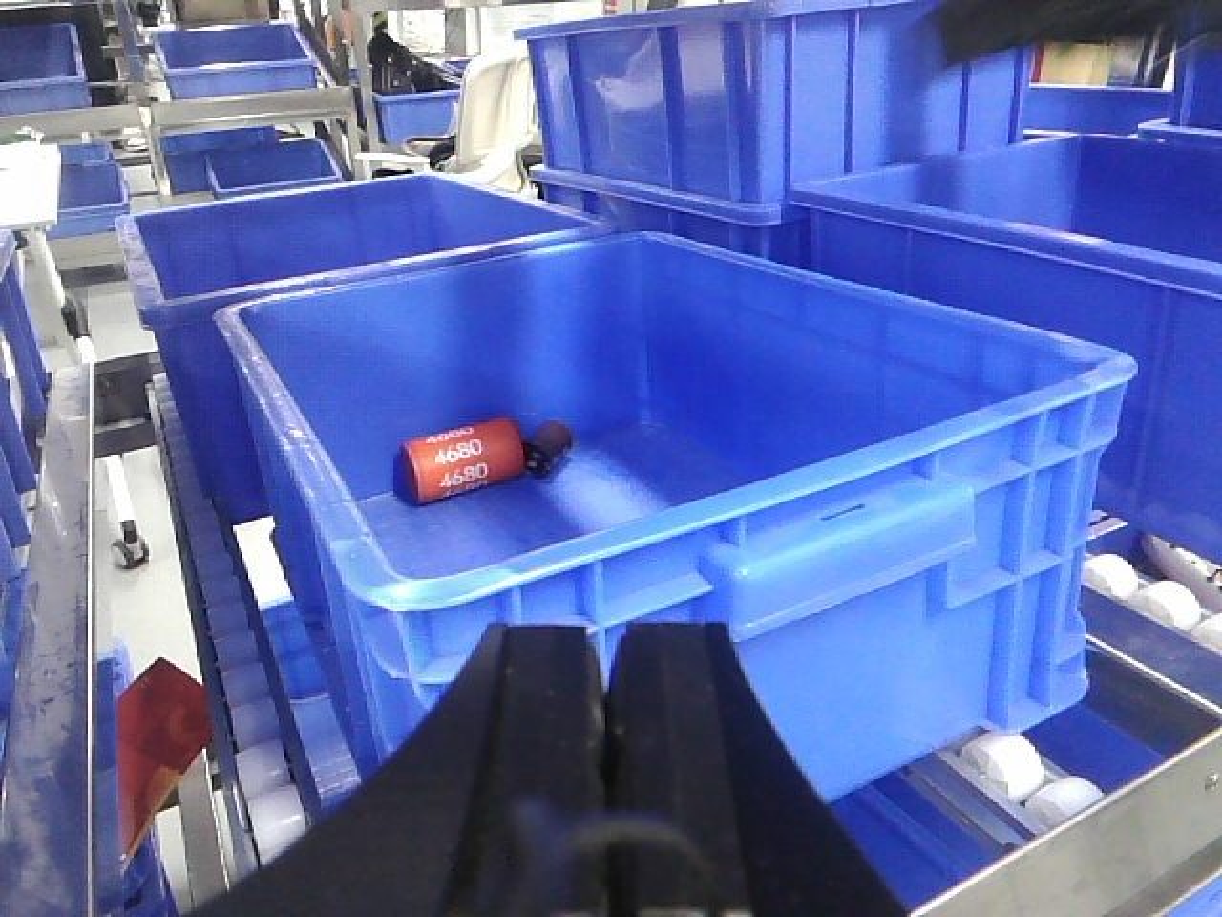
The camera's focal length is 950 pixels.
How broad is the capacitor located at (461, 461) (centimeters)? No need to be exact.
5
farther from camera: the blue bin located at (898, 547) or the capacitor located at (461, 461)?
capacitor
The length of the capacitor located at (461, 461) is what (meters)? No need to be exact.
0.13
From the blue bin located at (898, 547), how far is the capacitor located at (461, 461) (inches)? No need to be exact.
15
